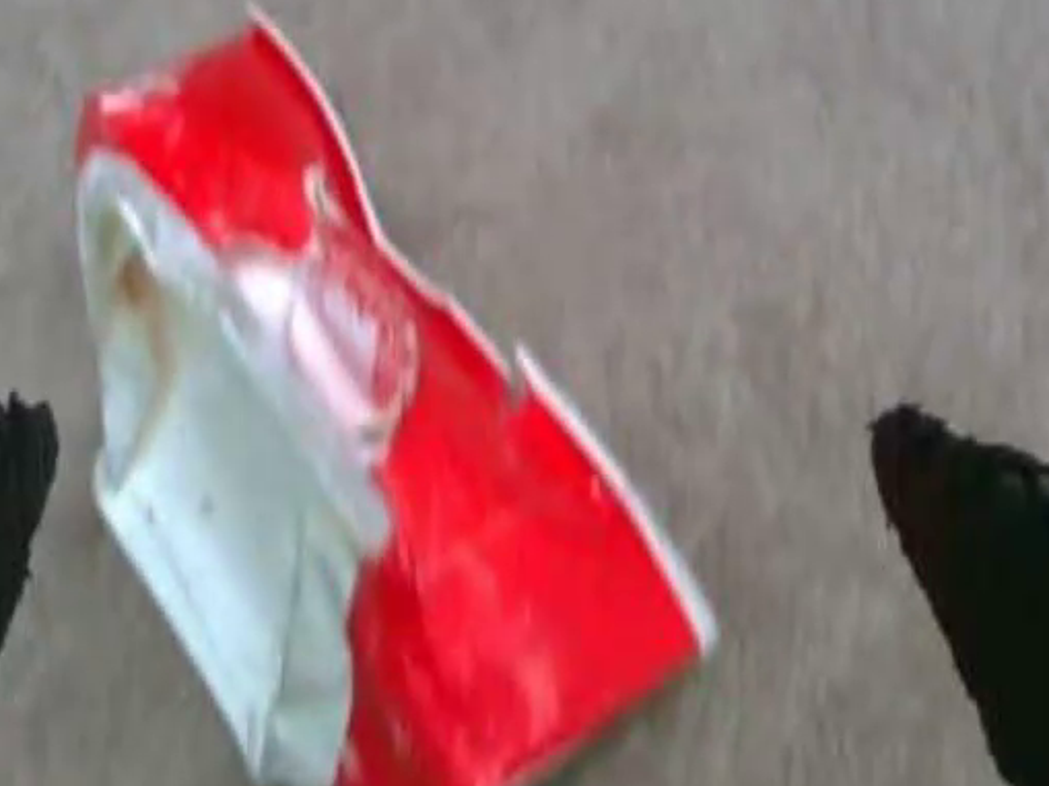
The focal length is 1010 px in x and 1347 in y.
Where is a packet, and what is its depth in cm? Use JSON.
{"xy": [363, 465], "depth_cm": 18.2}
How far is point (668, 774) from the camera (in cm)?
21.7
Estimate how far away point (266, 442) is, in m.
0.194
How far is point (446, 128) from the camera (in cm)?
26.9
